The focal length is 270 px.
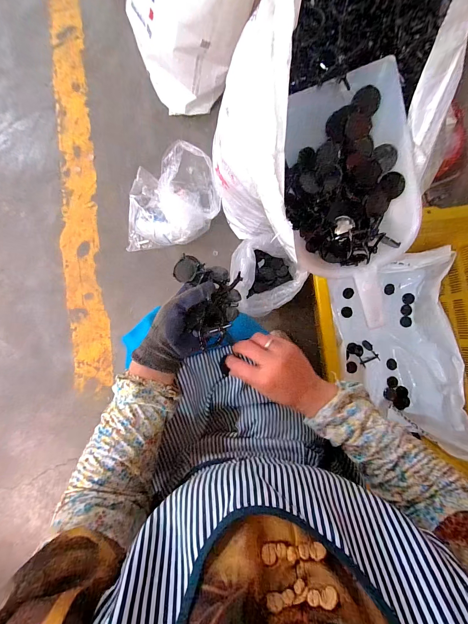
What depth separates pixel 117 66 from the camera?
3.313 ft

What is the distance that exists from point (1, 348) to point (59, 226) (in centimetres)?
46.3

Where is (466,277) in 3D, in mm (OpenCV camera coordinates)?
(636, -94, 749)

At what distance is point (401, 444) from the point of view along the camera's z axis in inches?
13.48

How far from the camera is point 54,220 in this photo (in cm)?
96.8

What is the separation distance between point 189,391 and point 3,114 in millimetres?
1294

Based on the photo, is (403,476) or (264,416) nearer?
(403,476)

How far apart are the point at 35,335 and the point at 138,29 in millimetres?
1014

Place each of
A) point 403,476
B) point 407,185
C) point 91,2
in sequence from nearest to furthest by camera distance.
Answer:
1. point 403,476
2. point 407,185
3. point 91,2

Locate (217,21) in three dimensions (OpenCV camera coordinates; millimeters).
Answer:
(-41, -735, 693)

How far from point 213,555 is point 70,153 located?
124.4cm

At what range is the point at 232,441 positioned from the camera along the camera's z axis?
16.97 inches

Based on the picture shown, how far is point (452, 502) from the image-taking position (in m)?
0.298

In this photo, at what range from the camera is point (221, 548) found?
0.209m

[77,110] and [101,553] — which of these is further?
[77,110]

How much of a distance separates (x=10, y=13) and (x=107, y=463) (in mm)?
1659

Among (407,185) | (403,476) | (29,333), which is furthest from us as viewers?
(29,333)

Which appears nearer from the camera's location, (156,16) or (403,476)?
(403,476)

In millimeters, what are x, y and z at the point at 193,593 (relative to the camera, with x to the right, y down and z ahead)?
(-28, 190, 185)

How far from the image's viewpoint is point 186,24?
71.5 centimetres

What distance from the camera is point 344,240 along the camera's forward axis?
0.394 meters

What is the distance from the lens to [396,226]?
388 mm

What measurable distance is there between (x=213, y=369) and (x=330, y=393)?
184 mm
